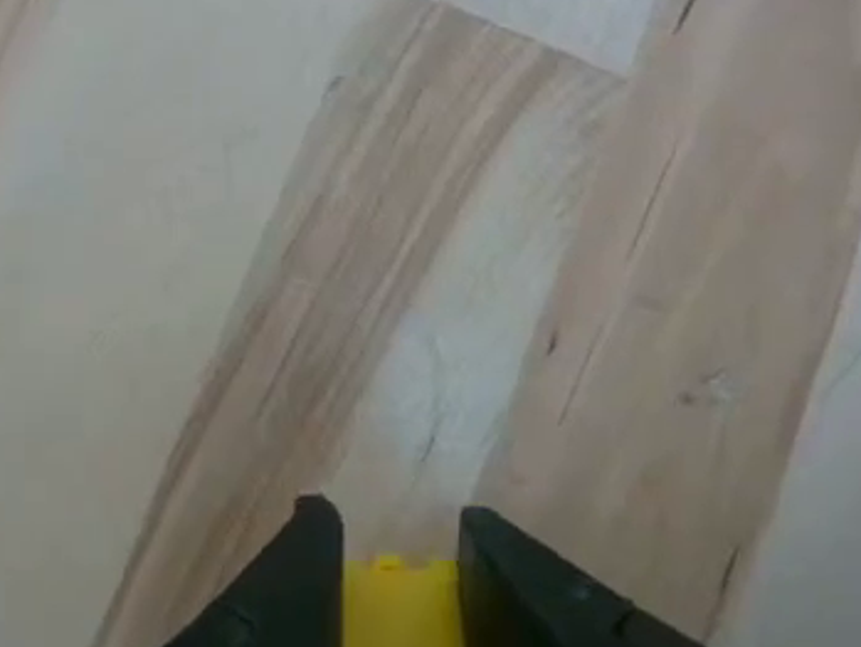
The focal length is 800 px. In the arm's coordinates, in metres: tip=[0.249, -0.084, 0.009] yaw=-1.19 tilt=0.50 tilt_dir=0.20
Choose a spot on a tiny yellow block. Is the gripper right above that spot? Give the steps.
Tiny yellow block: pixel (395, 596)
Spot straight below the gripper: (389, 538)
Offset right in the picture ≈ -0.003 m
Offset up in the picture ≈ -0.006 m
Picture right, in the arm's axes = (cos(yaw), sin(yaw)) = (cos(-1.19), sin(-1.19)) = (0.372, -0.928)
Picture up, in the arm's axes = (-sin(yaw), cos(yaw)) = (0.928, 0.372)
Move = offset right * picture right + offset up * picture up = -0.003 * (0.372, -0.928) + (-0.006) * (0.928, 0.372) = (-0.007, 0.001) m
Target = tip + move = (0.249, -0.084) + (-0.007, 0.001) = (0.242, -0.083) m
Length of the move = sqrt((-0.007)^2 + 0.001^2) = 0.007 m
Lined up (within 0.02 m)? 0.007 < 0.02, so yes
